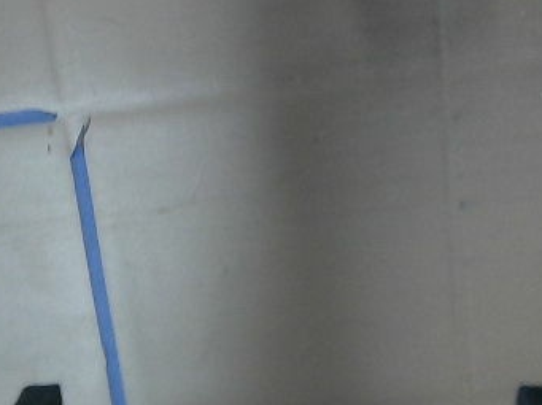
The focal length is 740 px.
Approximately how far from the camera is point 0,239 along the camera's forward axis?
0.476 metres

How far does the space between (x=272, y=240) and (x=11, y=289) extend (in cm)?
17.6

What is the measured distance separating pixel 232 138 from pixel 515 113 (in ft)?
0.576

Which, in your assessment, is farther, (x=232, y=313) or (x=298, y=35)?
(x=232, y=313)

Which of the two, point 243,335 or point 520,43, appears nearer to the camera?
point 520,43

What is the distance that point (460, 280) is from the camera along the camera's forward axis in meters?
0.498

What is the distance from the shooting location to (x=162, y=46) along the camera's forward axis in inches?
17.58

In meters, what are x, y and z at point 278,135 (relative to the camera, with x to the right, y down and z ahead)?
(0.005, -0.042, 0.465)

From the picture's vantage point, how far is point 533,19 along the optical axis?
0.452 m

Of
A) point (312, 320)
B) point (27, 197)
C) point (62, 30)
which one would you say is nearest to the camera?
point (62, 30)

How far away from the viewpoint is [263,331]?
502 millimetres

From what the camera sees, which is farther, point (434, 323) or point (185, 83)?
point (434, 323)

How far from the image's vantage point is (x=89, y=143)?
46.1 cm

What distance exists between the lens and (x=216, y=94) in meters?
0.456

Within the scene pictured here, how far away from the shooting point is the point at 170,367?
50.6 centimetres

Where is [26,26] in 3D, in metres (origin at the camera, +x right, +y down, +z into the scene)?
(-0.149, -0.107, 0.439)

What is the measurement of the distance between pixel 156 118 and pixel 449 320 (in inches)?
9.20

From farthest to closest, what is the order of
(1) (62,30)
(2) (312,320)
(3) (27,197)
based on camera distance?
(2) (312,320)
(3) (27,197)
(1) (62,30)

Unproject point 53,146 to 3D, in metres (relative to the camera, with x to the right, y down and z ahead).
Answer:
(-0.138, -0.035, 0.461)

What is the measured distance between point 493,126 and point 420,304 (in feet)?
0.410

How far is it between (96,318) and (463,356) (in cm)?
24.7

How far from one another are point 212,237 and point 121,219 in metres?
0.060

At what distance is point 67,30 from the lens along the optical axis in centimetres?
44.1
